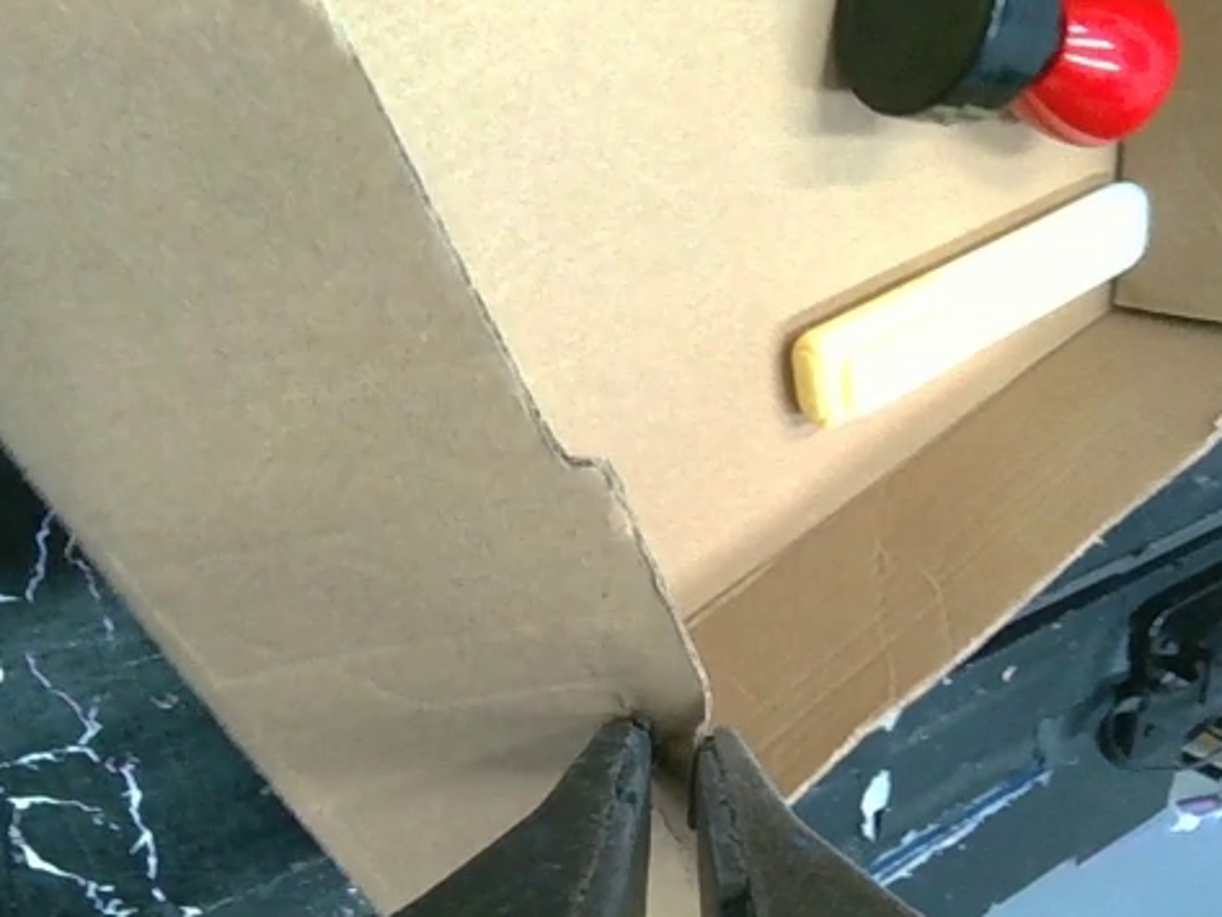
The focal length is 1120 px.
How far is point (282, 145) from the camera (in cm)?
10.4
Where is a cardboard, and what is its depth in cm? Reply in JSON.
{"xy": [360, 257], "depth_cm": 11.0}
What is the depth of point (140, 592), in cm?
13.0
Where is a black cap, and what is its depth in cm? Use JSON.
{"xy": [944, 42], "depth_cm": 22.0}
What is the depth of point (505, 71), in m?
0.20
